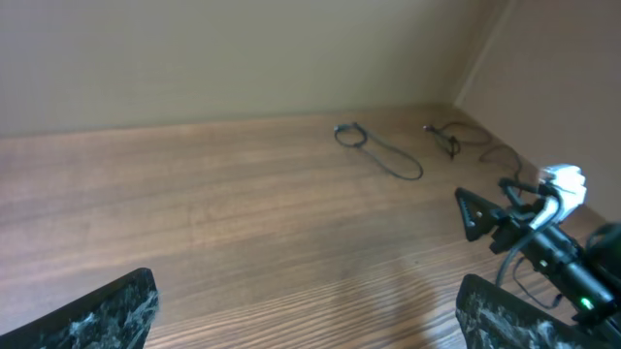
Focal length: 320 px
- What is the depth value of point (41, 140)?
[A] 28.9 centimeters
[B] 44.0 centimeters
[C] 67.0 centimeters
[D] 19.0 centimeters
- [C] 67.0 centimeters
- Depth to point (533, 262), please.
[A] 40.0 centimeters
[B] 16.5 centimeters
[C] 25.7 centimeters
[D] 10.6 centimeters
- [A] 40.0 centimeters
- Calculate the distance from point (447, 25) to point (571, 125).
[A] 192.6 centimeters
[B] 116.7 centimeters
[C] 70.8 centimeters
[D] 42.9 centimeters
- [D] 42.9 centimeters
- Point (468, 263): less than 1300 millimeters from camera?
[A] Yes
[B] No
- [A] Yes
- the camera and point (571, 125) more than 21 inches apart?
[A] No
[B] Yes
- [B] Yes
